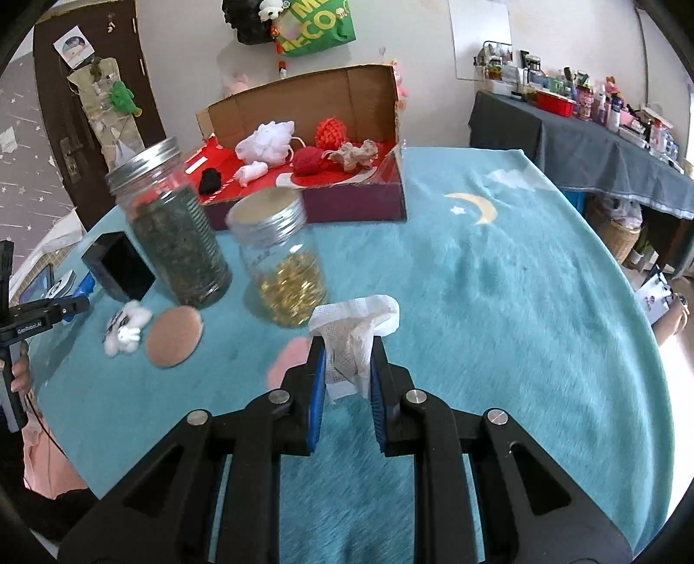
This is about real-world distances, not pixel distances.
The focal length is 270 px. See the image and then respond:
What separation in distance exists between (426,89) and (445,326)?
1265mm

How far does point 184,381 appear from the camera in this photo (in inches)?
5.67

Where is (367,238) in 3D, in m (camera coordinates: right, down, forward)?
(0.019, -0.032, 0.223)

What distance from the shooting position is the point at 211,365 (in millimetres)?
152

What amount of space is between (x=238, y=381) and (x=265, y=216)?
0.10 meters

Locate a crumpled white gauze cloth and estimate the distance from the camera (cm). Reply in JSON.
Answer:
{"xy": [354, 334], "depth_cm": 11.1}

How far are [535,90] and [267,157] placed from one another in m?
1.01

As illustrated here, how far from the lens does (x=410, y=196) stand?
0.27 m

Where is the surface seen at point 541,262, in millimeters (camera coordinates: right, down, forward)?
(156, -12, 171)

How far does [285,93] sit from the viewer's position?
1.219ft

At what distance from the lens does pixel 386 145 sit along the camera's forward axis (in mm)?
389

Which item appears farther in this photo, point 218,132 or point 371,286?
point 218,132

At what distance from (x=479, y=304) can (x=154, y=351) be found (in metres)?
0.23

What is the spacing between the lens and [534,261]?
0.17 meters

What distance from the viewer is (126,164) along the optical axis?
0.357ft

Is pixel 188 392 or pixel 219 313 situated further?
pixel 219 313

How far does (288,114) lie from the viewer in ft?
1.31

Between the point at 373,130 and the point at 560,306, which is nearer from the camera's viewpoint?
the point at 560,306
